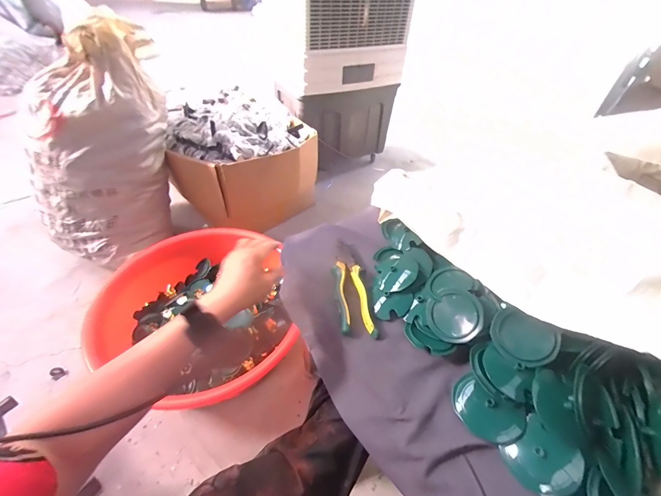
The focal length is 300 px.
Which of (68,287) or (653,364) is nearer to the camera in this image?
(653,364)

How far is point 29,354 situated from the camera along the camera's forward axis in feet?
3.134

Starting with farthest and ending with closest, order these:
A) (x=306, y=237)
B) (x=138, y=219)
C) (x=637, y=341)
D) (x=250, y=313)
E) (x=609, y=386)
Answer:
(x=138, y=219), (x=250, y=313), (x=306, y=237), (x=609, y=386), (x=637, y=341)

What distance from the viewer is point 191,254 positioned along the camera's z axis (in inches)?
40.56

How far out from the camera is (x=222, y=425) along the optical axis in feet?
2.680

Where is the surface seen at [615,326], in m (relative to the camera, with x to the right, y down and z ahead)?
(0.311, 0.086, 0.331)

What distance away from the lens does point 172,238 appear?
1.014m

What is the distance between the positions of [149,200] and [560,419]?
1.194m

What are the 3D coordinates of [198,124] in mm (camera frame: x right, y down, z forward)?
(-509, -475, 1172)

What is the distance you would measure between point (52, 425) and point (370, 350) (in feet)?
1.188

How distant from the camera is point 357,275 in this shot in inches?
20.45

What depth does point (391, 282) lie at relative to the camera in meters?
0.540

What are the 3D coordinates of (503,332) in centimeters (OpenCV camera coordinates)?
(23.1, 11.2, 40.5)

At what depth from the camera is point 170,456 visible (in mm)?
767

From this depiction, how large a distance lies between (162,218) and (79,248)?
264 millimetres

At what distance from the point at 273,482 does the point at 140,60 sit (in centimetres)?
125.0

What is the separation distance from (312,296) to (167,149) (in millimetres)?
887

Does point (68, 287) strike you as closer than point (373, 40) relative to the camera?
Yes

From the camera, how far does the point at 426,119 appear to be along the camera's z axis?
1.725 m

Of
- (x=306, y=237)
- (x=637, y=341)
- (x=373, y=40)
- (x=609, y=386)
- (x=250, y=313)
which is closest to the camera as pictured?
(x=637, y=341)

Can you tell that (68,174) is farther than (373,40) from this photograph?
No

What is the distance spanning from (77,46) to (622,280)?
1.260 m

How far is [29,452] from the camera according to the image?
0.260m
